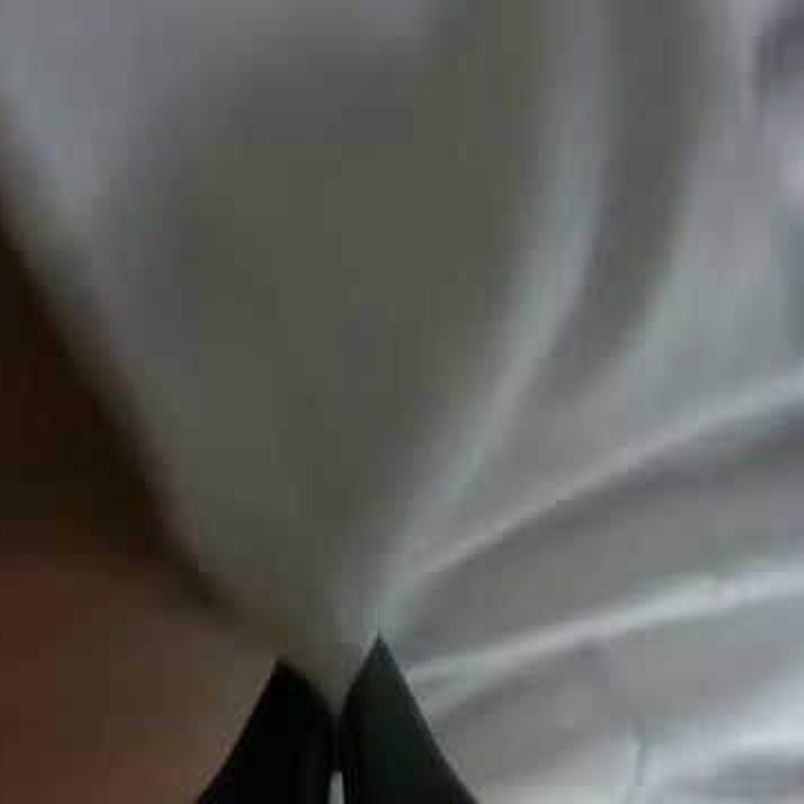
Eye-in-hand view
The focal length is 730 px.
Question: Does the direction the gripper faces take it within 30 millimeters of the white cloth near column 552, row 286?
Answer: No

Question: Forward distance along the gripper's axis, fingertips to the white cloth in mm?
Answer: Around 55 millimeters

